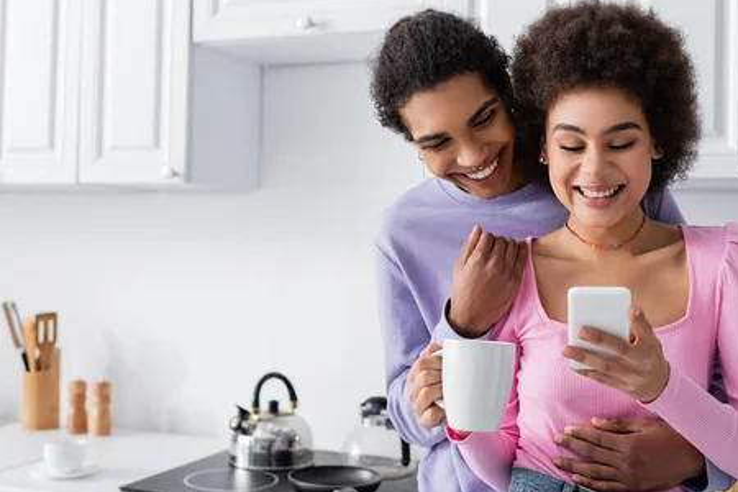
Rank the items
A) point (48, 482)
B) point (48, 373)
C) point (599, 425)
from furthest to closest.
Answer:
point (48, 373), point (48, 482), point (599, 425)

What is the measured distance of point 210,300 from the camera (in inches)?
98.9

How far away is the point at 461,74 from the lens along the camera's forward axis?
1214 mm

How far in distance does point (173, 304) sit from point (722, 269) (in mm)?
1785

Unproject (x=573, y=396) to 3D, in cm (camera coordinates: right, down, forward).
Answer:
(23, 17, 106)

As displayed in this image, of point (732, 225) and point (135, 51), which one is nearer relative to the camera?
point (732, 225)

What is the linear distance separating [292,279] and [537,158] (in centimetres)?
124

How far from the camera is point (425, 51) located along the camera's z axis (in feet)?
3.98

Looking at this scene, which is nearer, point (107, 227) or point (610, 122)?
point (610, 122)

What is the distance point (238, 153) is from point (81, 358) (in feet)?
2.64

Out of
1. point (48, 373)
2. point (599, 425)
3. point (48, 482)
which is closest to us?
point (599, 425)

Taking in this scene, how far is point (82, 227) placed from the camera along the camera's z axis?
2683mm

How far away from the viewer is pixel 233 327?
2.48m

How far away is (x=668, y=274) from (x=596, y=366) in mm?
243

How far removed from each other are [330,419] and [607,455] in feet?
4.65

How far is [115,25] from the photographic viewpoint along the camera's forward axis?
7.21 feet

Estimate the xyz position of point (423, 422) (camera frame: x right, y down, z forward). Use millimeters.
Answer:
(64, 205, 1092)

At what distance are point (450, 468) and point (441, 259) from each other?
1.01ft

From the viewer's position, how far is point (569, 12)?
112 centimetres

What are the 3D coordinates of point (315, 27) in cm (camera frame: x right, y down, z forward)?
(-11, -46, 197)

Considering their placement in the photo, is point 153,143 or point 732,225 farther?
point 153,143

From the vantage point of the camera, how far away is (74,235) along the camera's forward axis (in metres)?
2.69

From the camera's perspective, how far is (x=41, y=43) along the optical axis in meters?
2.30
